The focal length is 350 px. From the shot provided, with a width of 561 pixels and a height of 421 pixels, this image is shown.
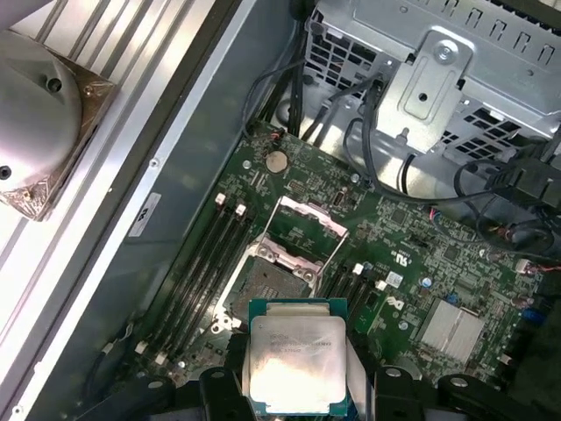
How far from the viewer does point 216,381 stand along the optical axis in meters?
0.105

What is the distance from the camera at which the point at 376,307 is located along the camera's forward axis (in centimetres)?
28.5

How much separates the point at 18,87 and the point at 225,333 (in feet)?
0.881

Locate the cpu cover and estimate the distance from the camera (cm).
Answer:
[313,217], 32.0 cm

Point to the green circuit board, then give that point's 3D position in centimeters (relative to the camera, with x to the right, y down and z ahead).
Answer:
(412,254), at (12.3, 3.7, 31.7)

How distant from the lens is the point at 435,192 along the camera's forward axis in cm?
33.4

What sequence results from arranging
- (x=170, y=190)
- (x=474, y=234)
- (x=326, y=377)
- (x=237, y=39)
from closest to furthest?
(x=326, y=377) < (x=237, y=39) < (x=170, y=190) < (x=474, y=234)

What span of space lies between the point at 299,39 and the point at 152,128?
0.680 feet

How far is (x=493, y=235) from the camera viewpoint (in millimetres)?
314

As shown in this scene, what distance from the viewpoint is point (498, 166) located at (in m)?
0.301

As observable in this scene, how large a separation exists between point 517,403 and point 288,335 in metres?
0.085

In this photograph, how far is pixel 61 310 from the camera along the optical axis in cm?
17.0

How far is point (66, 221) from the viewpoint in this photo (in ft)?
1.146

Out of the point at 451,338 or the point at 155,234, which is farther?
the point at 451,338

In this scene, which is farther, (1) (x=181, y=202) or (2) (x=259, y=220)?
(2) (x=259, y=220)

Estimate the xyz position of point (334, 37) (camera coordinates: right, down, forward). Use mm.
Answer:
(42, -133, 260)

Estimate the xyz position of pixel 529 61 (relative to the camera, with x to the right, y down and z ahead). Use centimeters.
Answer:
(17.8, -10.8, 24.3)

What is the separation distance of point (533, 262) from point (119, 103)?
0.426 m

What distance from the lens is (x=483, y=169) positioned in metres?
0.337
